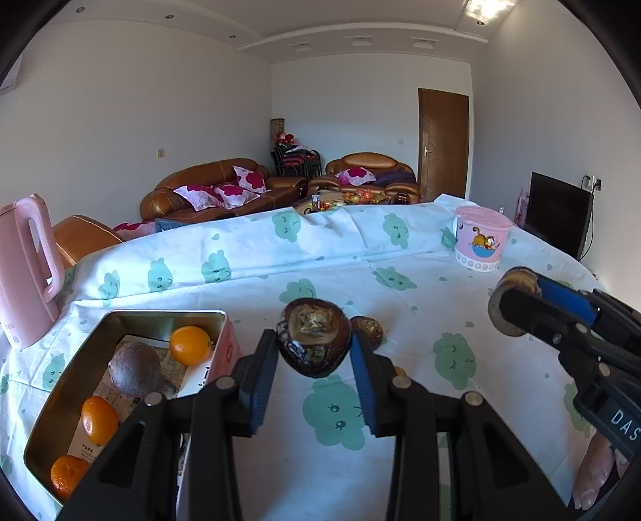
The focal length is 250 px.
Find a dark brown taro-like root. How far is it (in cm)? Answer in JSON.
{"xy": [315, 332], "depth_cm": 10.8}
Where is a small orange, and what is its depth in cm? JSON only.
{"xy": [190, 342], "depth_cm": 18.4}
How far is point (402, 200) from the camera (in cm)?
288.8
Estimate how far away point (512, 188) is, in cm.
207.8
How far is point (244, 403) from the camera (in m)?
0.072
